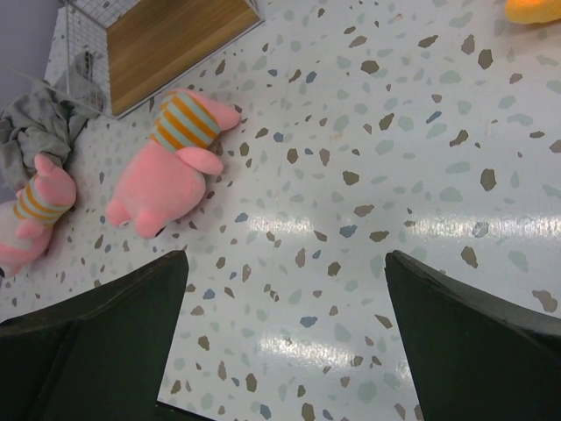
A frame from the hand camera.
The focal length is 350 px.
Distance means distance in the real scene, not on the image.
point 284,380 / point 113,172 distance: 16 in
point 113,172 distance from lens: 22 in
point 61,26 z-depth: 29 in
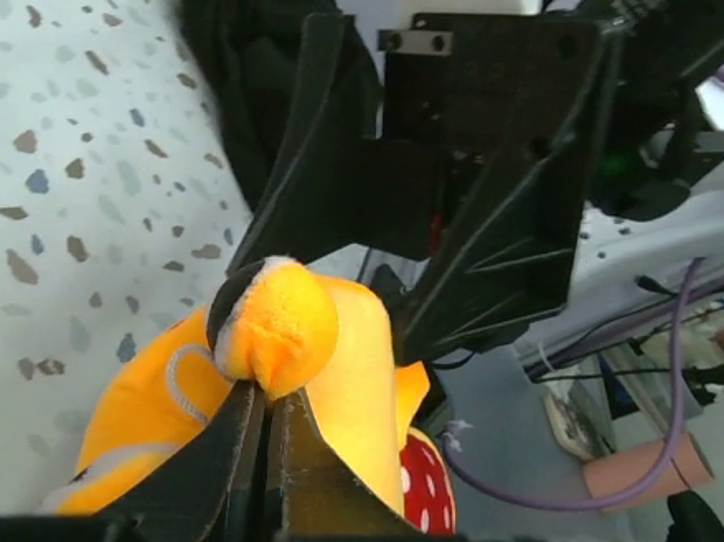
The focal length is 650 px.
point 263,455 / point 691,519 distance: 98 in
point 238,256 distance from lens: 10 in
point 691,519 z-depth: 86 in
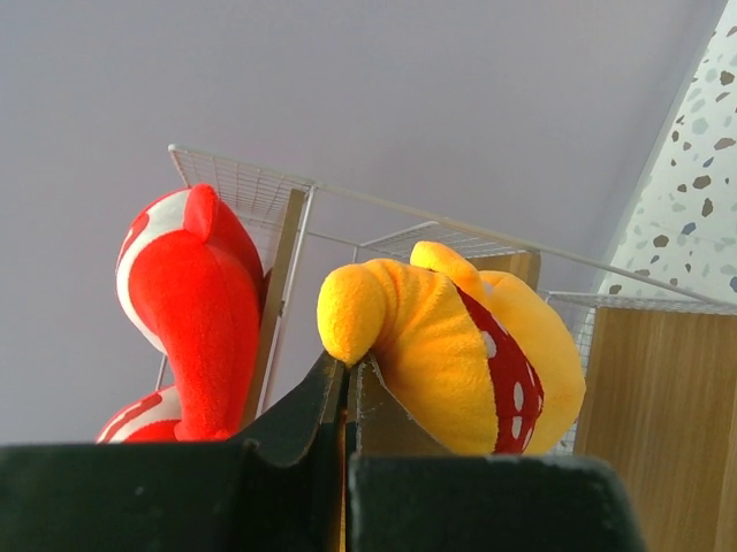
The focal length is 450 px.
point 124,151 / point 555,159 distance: 18 in
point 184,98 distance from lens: 17 in
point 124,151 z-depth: 17 in
